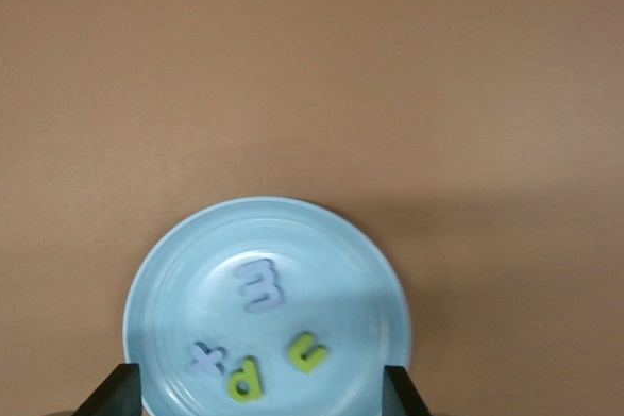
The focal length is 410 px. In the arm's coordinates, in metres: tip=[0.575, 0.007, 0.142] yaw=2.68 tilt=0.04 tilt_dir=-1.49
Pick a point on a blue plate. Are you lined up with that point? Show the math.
Blue plate: at (266, 322)
Spot straight below the gripper: (277, 307)
Error right in the image ≈ -0.009 m
Error up in the image ≈ -0.013 m
Image right, in the arm's axes = (cos(yaw), sin(yaw)) = (cos(2.68), sin(2.68)) = (-0.895, 0.445)
Image up, in the arm's axes = (-sin(yaw), cos(yaw)) = (-0.445, -0.895)
Move = error right × image right + error up × image up = -0.009 × (-0.895, 0.445) + (-0.013) × (-0.445, -0.895) = (0.014, 0.008) m
Goal = tip + move = (0.575, 0.007) + (0.014, 0.008) = (0.589, 0.015) m
Length of the move = √(0.014² + 0.008²) = 0.016 m
Lined up (within 0.02 m)? 0.016 < 0.02, so yes
